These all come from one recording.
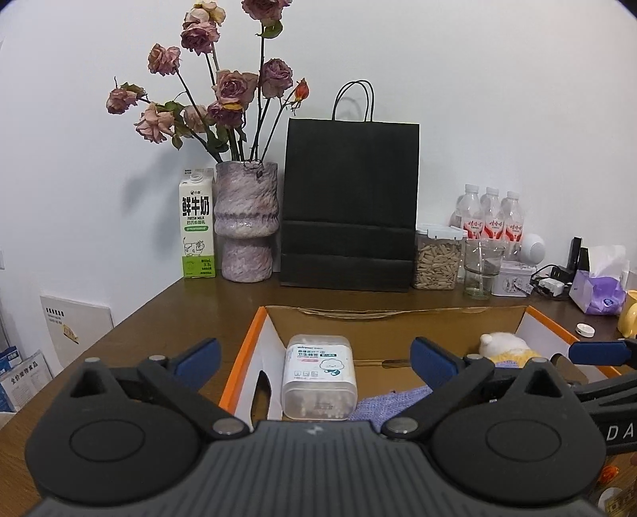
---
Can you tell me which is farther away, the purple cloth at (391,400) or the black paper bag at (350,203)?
The black paper bag.
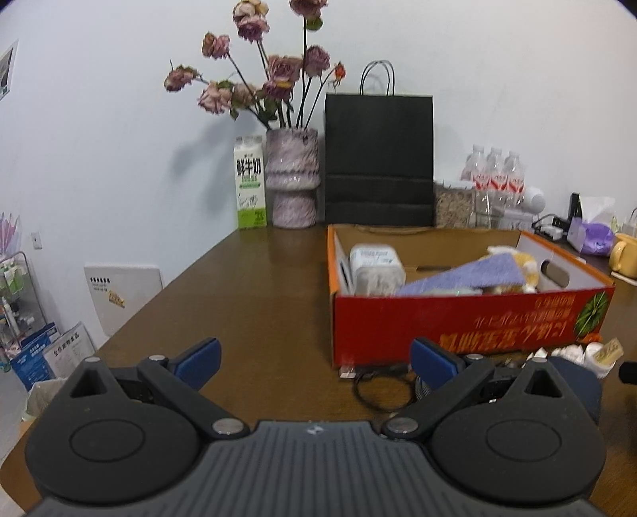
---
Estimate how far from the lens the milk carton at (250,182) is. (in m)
0.694 meters.
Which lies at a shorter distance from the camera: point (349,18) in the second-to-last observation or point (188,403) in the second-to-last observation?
Point (188,403) in the second-to-last observation.
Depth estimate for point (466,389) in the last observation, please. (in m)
0.073 meters.
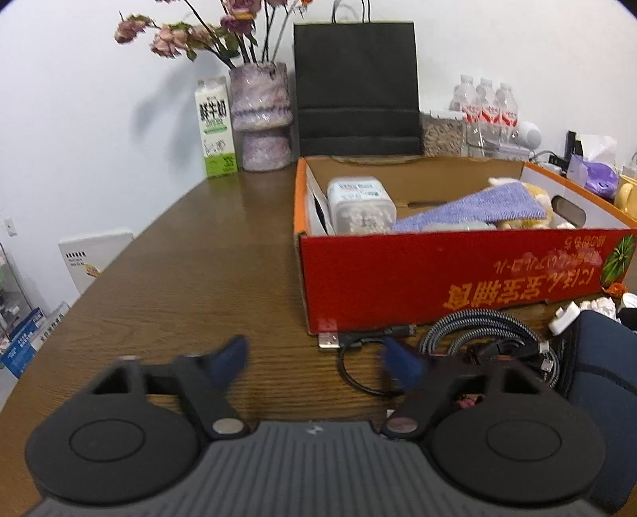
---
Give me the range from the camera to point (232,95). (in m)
0.539 meters.
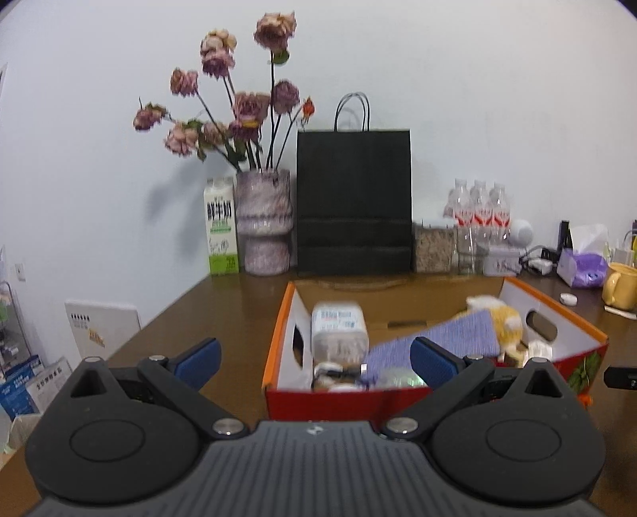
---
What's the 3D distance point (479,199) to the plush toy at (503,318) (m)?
0.508 meters.
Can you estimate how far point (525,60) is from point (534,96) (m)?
0.126 meters.
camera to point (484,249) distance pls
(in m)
0.625 meters.
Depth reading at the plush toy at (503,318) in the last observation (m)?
0.290 meters.
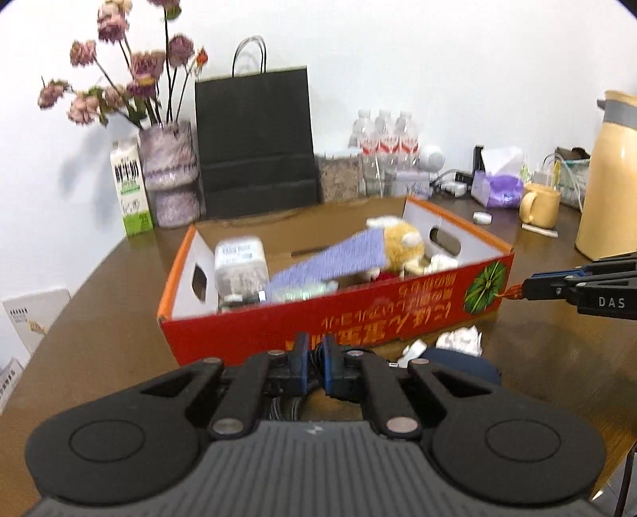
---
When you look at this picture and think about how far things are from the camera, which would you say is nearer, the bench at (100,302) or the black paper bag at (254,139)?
The bench.
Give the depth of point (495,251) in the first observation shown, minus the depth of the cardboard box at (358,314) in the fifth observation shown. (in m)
0.351 meters.
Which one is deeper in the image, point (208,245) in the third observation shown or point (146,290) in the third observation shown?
Point (208,245) in the third observation shown.
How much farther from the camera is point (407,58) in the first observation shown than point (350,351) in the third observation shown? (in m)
0.370 meters.
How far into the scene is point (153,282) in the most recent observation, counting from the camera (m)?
0.396 meters.
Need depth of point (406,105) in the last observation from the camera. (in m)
0.722 meters.
